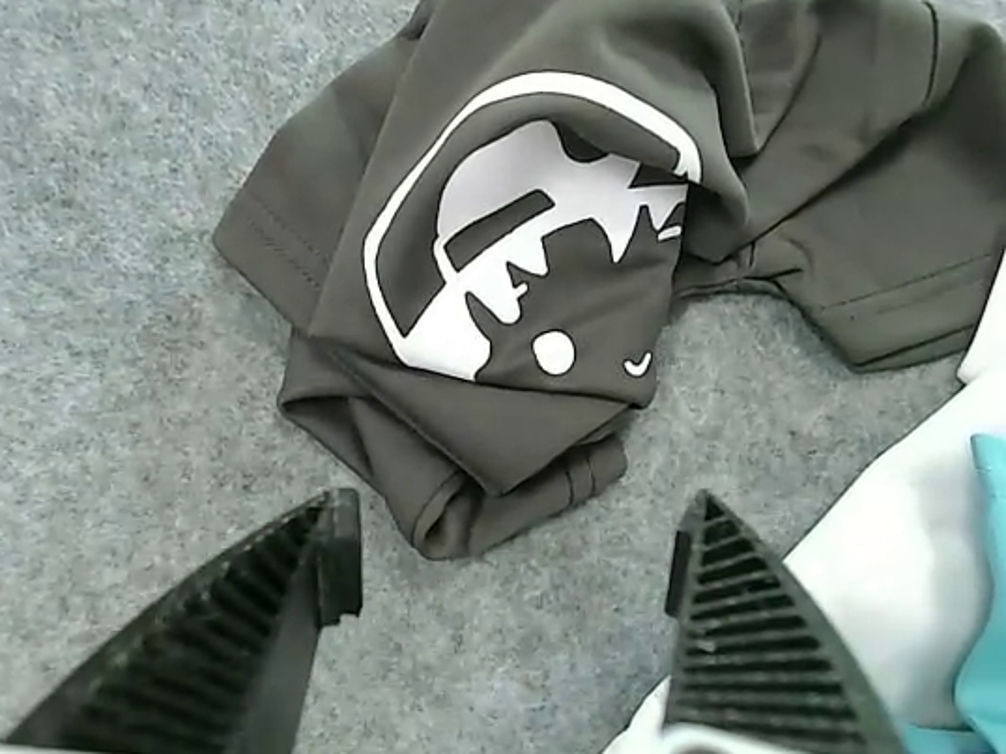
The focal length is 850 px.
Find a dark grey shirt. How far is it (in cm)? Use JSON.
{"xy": [558, 240], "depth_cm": 20.5}
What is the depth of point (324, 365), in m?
0.22
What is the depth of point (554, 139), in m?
0.19
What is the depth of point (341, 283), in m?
0.21
